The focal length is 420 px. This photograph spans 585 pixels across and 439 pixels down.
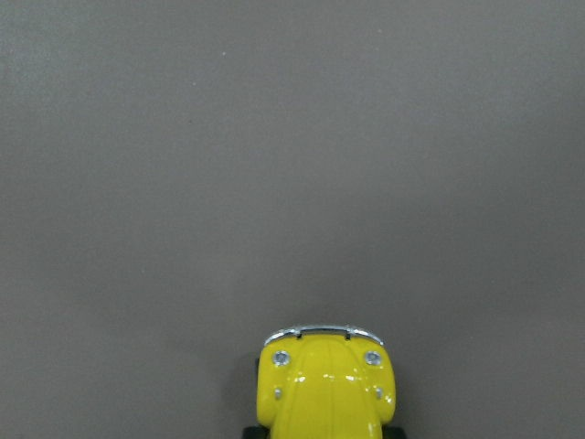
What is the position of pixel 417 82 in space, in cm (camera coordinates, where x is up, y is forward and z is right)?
(6.6, 20.1, 5.9)

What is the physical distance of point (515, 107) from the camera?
20.7 centimetres

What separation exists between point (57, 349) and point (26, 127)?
9.1cm

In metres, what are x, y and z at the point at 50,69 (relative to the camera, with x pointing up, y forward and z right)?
(0.064, 0.178, -0.102)

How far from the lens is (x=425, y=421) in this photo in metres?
0.184

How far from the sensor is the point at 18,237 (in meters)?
0.169

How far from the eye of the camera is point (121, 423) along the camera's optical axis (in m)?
0.166

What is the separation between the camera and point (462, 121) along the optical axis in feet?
0.662

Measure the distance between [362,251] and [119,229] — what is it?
0.340 ft

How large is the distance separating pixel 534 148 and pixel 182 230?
0.560 feet

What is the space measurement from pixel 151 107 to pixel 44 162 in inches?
1.92

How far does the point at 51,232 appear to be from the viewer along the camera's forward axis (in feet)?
0.560

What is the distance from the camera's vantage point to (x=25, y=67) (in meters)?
0.177

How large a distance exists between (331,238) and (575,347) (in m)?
0.127

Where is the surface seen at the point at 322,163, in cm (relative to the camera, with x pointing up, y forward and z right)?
(2.6, 19.0, 1.3)

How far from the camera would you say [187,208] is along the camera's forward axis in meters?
0.179

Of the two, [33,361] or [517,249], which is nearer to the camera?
[33,361]

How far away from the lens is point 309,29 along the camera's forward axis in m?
0.196

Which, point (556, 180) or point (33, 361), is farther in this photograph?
point (556, 180)

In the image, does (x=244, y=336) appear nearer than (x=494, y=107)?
Yes

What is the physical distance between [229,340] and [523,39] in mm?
202
